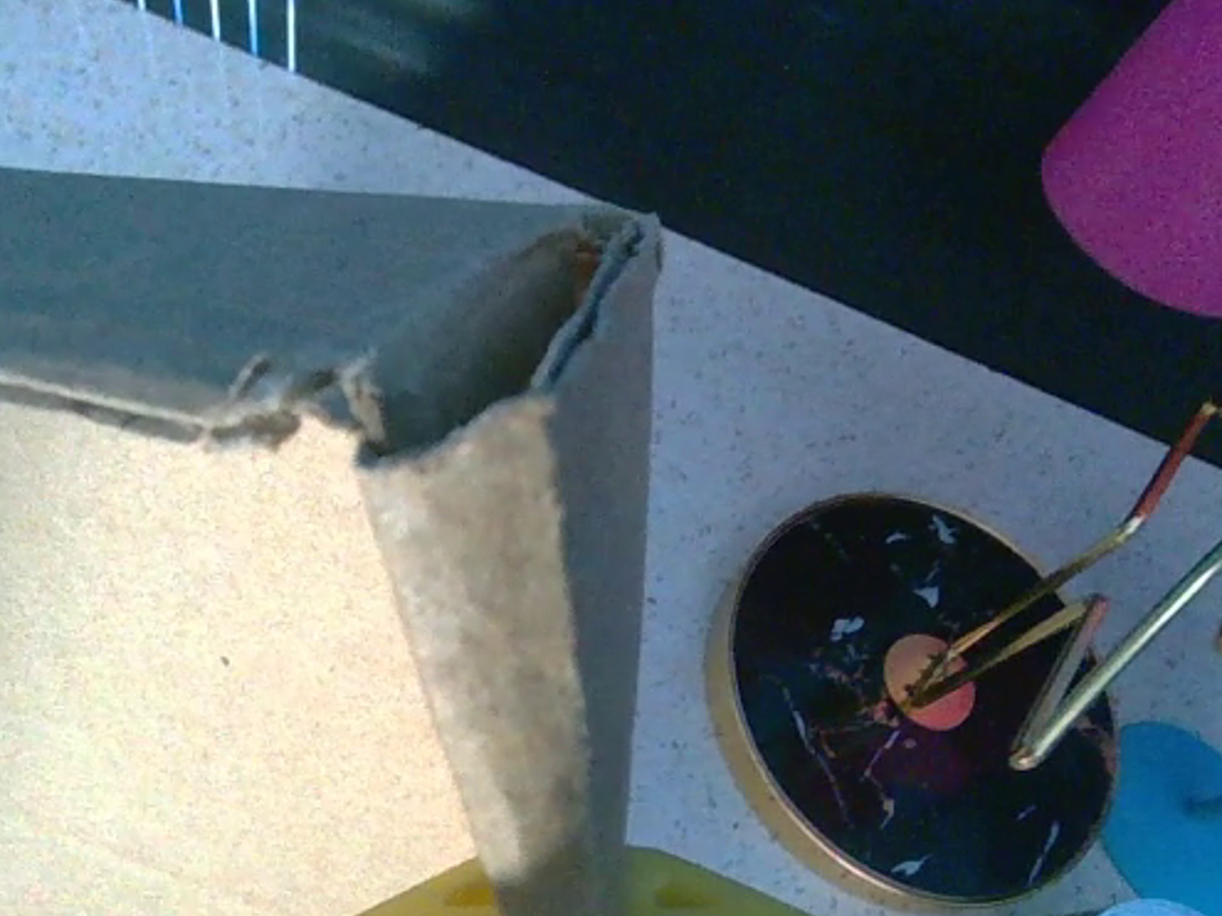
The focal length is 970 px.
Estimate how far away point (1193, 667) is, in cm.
40.2
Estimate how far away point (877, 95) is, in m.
0.367
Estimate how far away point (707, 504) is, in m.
0.384
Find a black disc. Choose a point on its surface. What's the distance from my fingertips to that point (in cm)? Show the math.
Where the fingertips would meet: pixel (585, 902), depth: about 9.3 cm
Black disc: pixel (917, 806), depth: about 32.4 cm
Ahead = object depth - fingertip depth = 32.4 - 9.3 = 23.1 cm
Right of the fingertips: about 11.5 cm
Down from the fingertips: about 5.4 cm
Total distance = sqrt(ahead^2 + right^2 + down^2) = sqrt(23.1^2 + 11.5^2 + 5.4^2) = 26.4 cm
